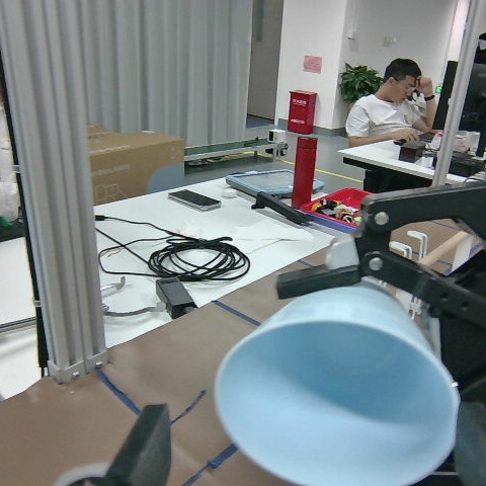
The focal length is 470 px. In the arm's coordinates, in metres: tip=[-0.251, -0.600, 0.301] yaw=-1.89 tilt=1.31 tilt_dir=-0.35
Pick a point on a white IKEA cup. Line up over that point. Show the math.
White IKEA cup: at (335, 395)
Going straight down, the gripper lands at: (308, 477)
Offset right in the picture ≈ 0.014 m
Offset up in the picture ≈ 0.041 m
Picture right, in the arm's axes = (cos(yaw), sin(yaw)) = (cos(-1.89), sin(-1.89)) = (-0.314, -0.949)
Picture up, in the arm's axes = (-sin(yaw), cos(yaw)) = (0.949, -0.314)
Move = offset right × picture right + offset up × picture up = 0.014 × (-0.314, -0.949) + 0.041 × (0.949, -0.314) = (0.035, -0.026) m
New position = tip + move = (-0.251, -0.600) + (0.035, -0.026) = (-0.216, -0.626) m
Length of the move = √(0.035² + (-0.026)²) = 0.044 m
Already lined up (within 0.02 m)? 0.044 ≥ 0.02, so no
